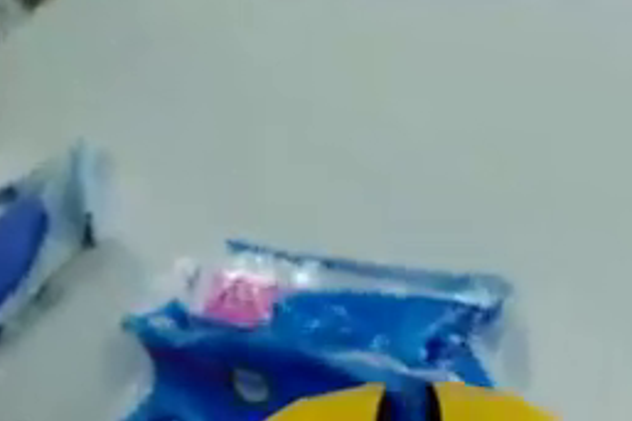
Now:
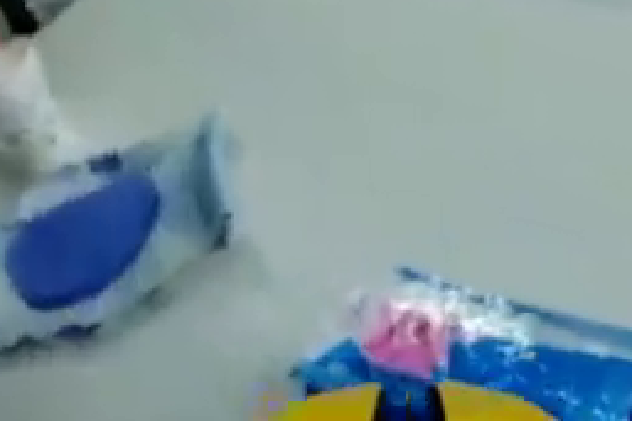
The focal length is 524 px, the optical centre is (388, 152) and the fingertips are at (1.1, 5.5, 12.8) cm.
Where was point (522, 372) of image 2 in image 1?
[327, 316]
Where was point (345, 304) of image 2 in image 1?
[189, 278]
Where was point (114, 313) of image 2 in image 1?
[12, 316]
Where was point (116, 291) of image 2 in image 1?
[15, 298]
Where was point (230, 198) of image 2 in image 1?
[96, 205]
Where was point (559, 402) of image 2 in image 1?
[363, 340]
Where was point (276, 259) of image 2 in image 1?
[138, 251]
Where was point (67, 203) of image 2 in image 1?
out of view
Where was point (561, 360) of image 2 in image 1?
[363, 303]
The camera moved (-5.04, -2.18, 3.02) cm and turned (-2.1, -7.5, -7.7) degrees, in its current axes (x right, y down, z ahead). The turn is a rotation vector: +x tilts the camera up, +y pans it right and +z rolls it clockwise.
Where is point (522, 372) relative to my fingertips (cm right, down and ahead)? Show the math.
Same point in image 1: (327, 316)
Lens distortion: too large to triangulate
Depth by eye ≈ 16.1 cm
Right of the camera ≈ 4.5 cm
Down from the camera ≈ 7.4 cm
From the fingertips = (right, down, depth) - fingertips = (4.5, 7.4, 16.1) - (1.1, 5.5, 12.8) = (3.4, 1.9, 3.3) cm
Between the fingers? no
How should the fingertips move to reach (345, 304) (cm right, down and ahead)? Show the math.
Same point in image 1: (189, 278)
Lens distortion: too large to triangulate
Depth by eye ≈ 20.3 cm
Right of the camera ≈ -1.7 cm
Down from the camera ≈ 6.1 cm
From the fingertips = (right, down, depth) - fingertips = (-1.7, 6.1, 20.3) - (1.1, 5.5, 12.8) = (-2.8, 0.6, 7.5) cm
Between the fingers? no
